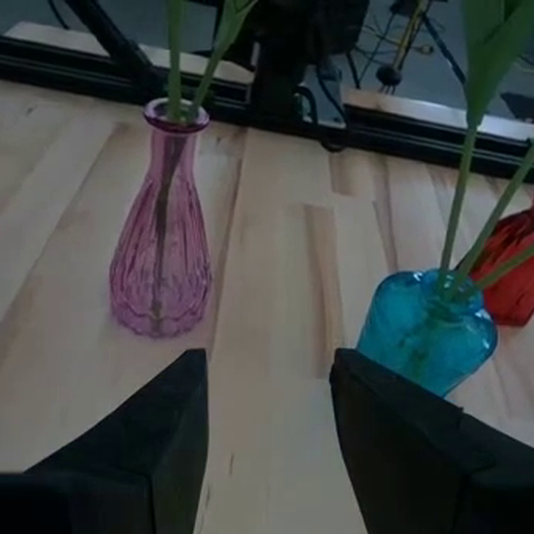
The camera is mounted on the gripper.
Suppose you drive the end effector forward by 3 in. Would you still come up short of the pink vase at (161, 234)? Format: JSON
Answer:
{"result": true}
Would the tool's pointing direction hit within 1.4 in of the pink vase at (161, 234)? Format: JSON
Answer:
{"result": false}
